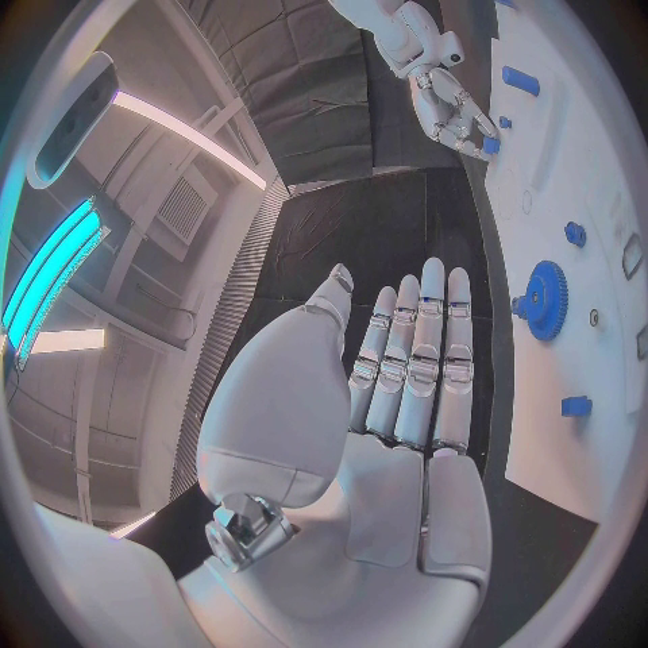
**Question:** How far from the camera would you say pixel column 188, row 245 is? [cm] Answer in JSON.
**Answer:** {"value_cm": 180.9}

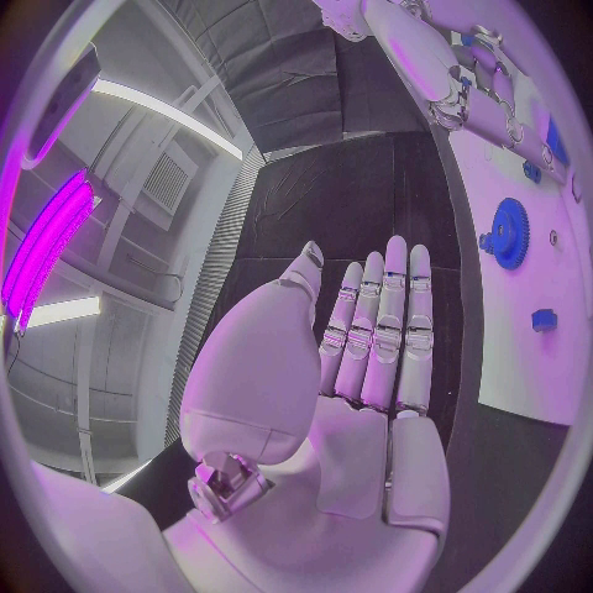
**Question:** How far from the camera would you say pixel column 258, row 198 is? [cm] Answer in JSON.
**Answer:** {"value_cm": 126.0}

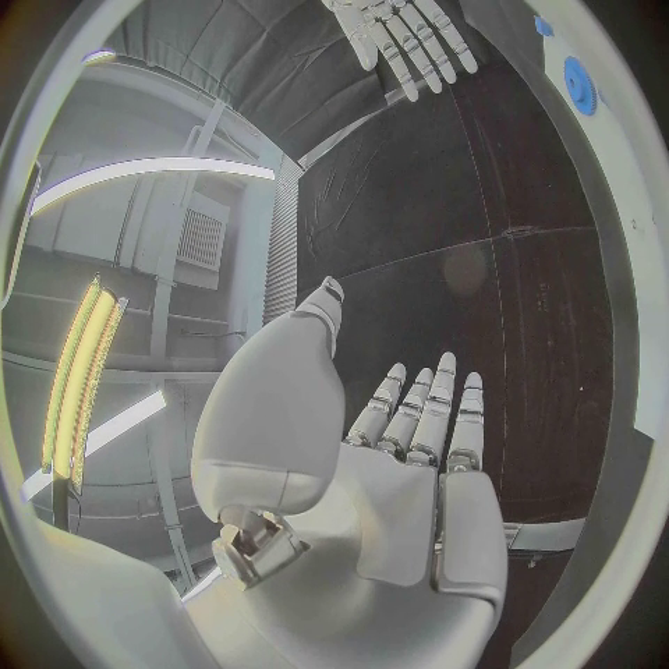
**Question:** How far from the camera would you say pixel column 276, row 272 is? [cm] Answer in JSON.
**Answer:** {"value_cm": 158.0}

